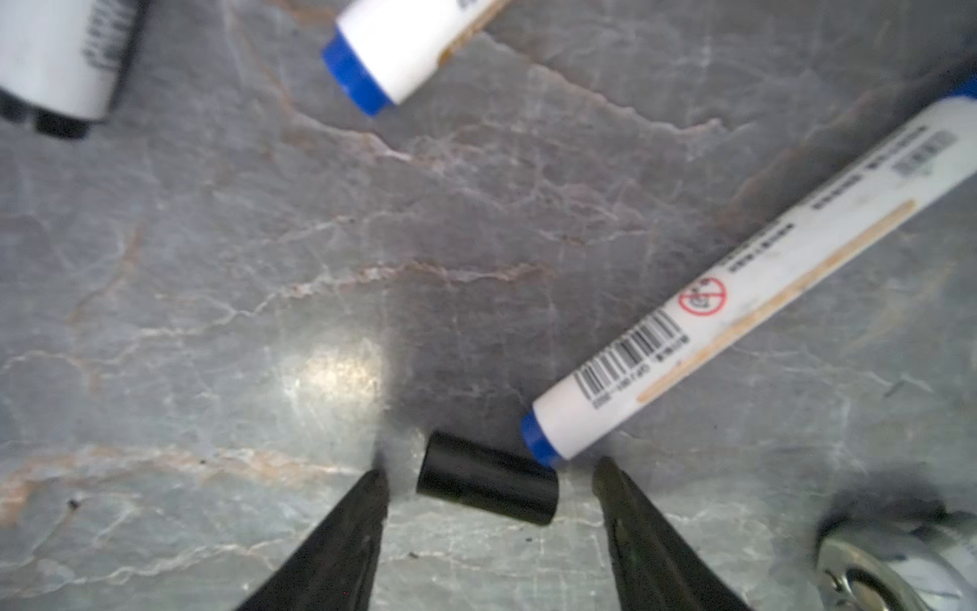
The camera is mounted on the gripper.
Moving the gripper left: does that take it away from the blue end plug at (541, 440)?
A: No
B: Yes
B
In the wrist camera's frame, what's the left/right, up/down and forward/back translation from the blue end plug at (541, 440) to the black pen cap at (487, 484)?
1.2 cm left; 1.4 cm down; 1.0 cm forward
